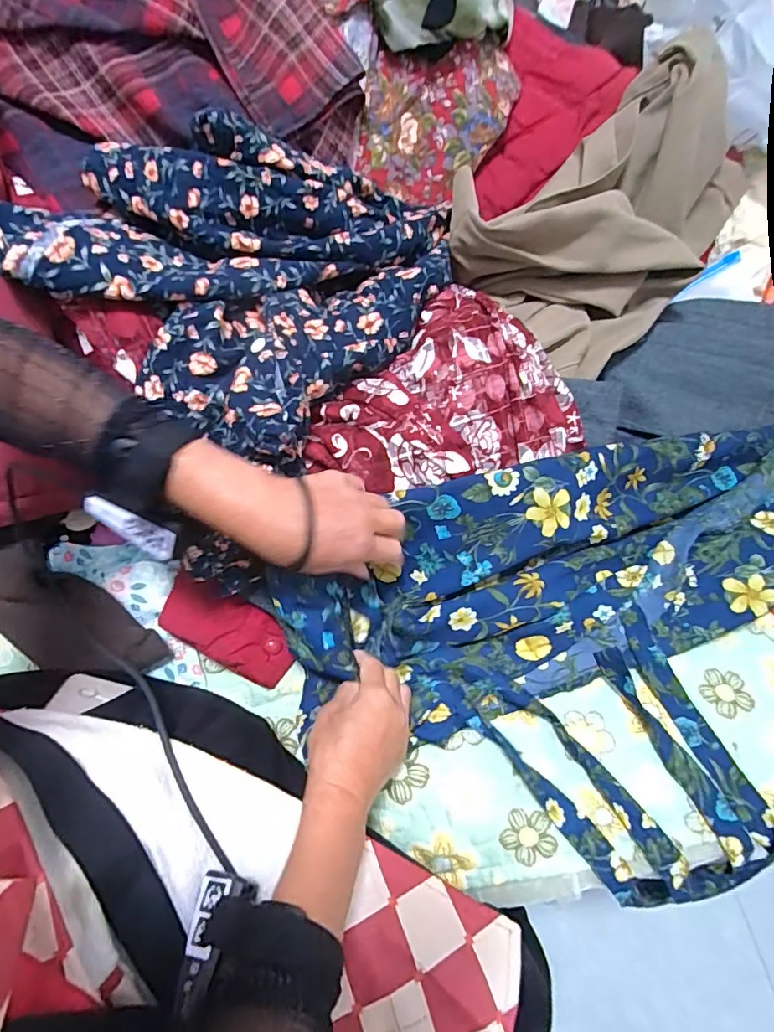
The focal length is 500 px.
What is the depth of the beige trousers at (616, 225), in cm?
47.9
